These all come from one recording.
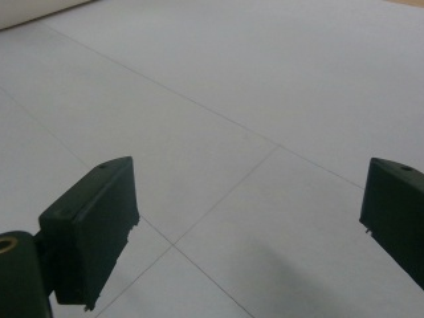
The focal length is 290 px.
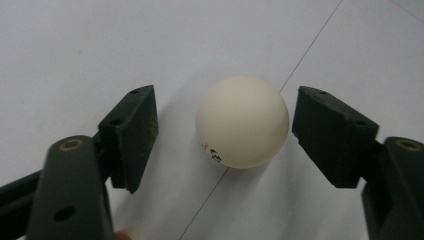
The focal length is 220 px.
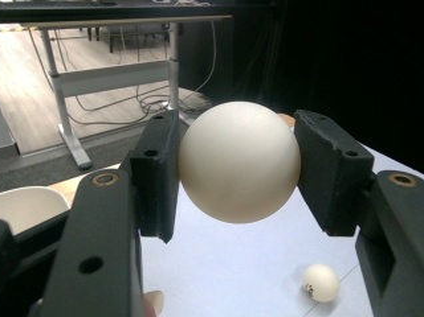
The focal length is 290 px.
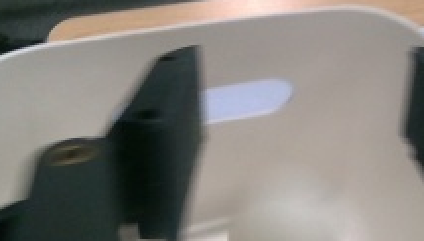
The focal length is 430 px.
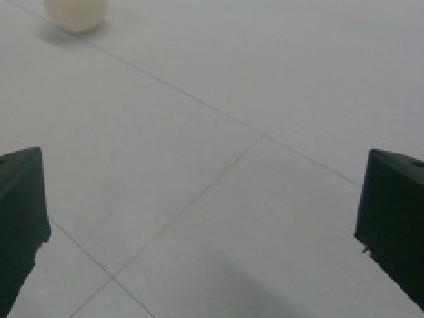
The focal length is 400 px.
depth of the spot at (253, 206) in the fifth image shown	0.159 meters
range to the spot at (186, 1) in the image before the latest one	1.438 meters
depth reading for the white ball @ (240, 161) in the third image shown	0.097 meters
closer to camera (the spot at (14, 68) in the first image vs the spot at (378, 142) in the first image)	the spot at (378, 142) in the first image
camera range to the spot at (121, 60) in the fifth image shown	0.223 meters
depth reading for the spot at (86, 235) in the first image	0.071 meters
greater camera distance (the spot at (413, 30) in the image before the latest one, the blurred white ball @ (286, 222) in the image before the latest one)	the blurred white ball @ (286, 222) in the image before the latest one
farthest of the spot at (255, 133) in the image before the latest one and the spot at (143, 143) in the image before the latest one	the spot at (255, 133) in the image before the latest one
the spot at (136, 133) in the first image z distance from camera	0.210 meters
